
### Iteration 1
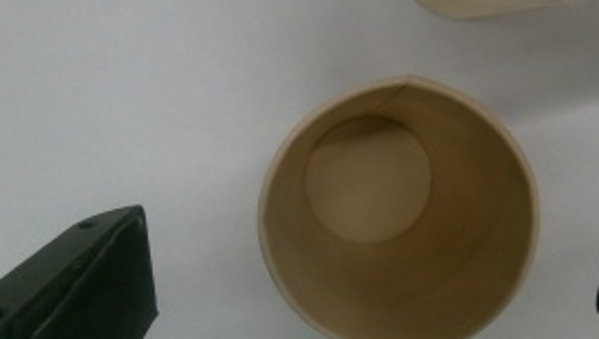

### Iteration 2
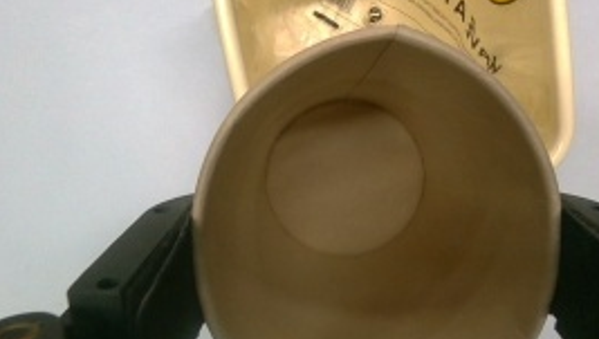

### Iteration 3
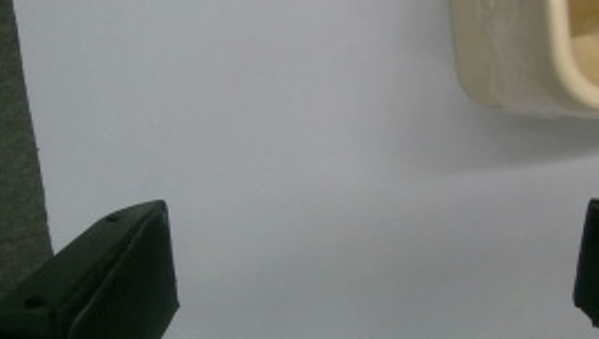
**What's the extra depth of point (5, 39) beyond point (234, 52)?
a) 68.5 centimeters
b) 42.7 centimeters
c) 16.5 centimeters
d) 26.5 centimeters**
a)

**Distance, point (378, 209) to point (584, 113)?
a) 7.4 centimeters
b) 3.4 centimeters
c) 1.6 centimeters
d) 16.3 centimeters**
d)

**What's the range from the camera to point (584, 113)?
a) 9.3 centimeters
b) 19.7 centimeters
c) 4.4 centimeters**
b)

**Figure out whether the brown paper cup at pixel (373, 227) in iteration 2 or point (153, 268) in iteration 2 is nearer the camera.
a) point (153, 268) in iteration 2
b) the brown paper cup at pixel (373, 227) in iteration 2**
a)

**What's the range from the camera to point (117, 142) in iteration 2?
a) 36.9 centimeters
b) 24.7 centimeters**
a)

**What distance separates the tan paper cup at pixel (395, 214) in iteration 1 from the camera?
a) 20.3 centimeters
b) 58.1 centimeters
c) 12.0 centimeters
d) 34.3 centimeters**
a)

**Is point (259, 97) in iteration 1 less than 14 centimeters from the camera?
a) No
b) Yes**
a)

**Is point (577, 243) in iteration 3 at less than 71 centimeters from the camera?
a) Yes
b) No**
a)

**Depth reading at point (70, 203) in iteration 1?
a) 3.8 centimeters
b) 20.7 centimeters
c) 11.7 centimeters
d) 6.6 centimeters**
b)

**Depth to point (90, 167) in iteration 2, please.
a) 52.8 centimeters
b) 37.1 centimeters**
b)

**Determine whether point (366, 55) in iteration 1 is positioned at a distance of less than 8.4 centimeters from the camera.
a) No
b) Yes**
a)

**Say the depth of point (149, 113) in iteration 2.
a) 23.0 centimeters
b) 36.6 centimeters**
b)

